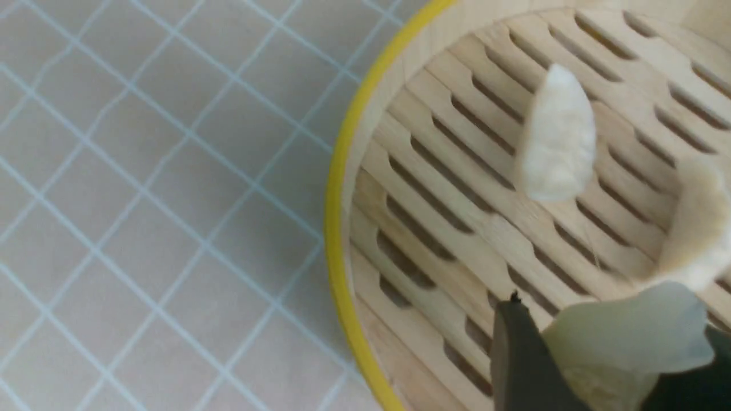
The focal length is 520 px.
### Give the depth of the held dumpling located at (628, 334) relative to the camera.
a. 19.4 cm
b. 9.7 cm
b

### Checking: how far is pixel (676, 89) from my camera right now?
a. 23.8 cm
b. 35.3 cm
a

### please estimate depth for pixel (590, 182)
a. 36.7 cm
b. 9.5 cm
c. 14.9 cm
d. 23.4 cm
d

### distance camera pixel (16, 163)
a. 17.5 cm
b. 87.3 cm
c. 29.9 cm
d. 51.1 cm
c

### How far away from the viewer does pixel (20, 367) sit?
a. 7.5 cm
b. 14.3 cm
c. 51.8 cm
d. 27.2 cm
d

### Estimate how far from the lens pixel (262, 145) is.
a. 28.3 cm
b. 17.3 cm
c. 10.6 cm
a

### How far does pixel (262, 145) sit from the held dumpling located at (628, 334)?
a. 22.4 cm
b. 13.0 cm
a

